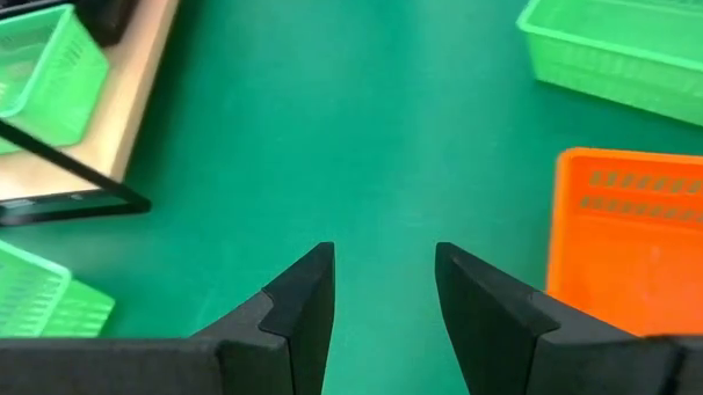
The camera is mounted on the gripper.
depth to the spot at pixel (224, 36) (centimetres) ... 40.4
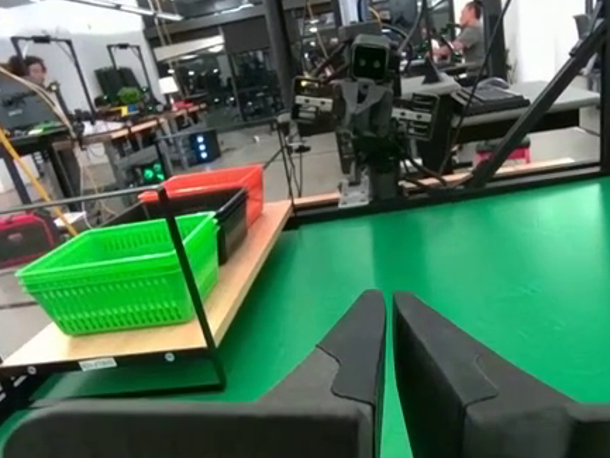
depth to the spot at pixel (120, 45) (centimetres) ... 439.6
